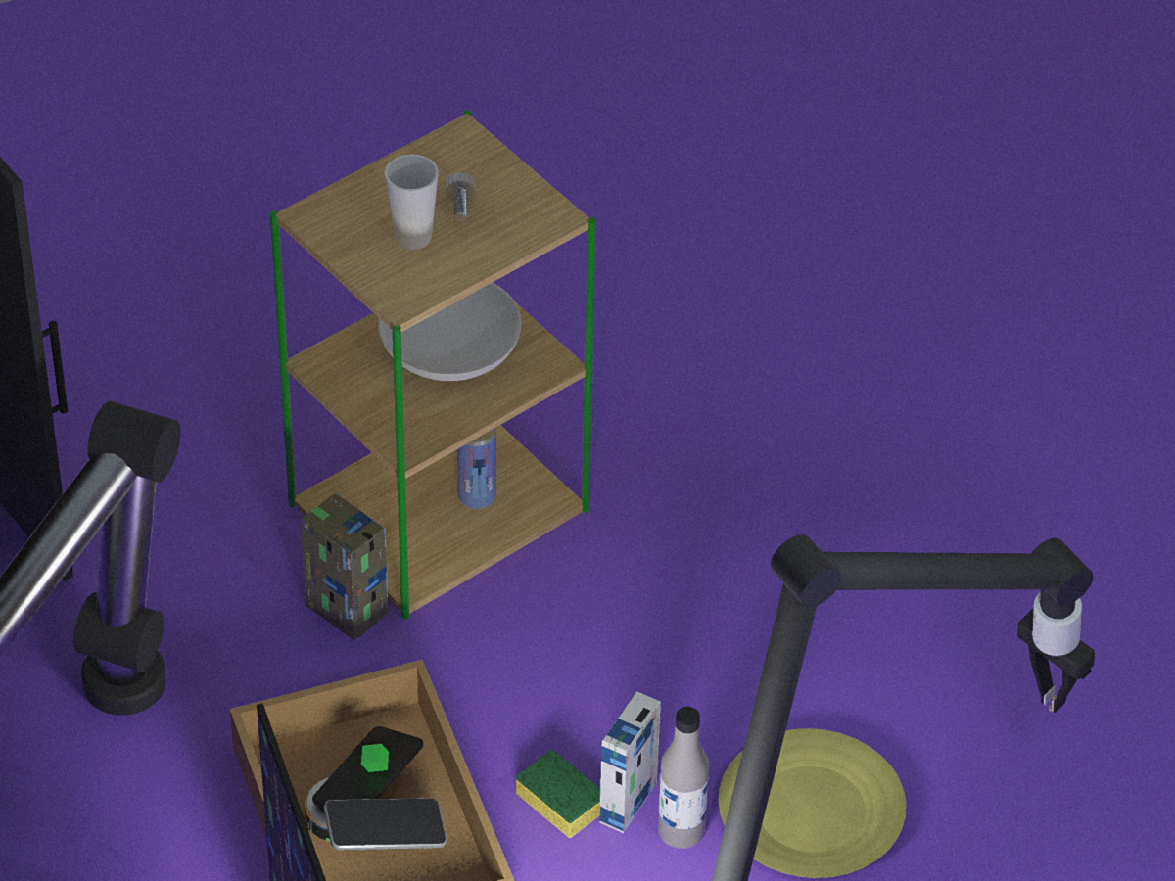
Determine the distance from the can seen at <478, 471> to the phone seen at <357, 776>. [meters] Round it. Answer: around 0.5 metres
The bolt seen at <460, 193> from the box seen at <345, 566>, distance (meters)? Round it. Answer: around 0.5 metres
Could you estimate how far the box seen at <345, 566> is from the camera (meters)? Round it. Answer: around 4.9 metres
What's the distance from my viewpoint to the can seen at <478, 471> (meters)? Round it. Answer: around 5.1 metres
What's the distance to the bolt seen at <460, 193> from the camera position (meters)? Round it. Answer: around 4.8 metres
